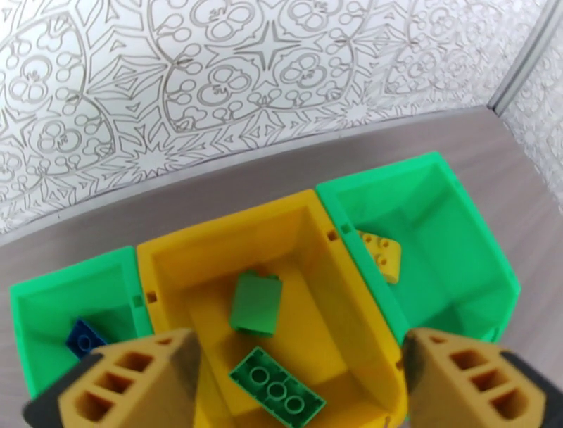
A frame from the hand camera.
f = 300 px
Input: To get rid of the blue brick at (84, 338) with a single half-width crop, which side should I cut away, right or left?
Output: left
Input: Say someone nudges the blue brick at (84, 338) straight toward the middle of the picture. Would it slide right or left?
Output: right
